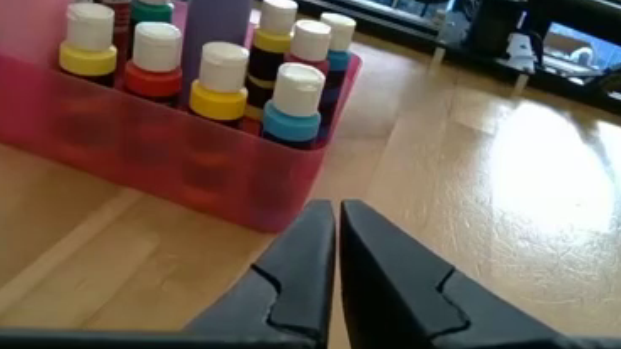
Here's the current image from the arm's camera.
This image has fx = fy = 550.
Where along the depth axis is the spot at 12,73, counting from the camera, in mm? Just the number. 316
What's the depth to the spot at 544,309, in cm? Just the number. 34.9
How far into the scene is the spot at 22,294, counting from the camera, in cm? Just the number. 26.1
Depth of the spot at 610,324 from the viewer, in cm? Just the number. 35.2
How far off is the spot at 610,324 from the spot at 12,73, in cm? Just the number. 39.6
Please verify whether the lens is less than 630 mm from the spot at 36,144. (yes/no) yes
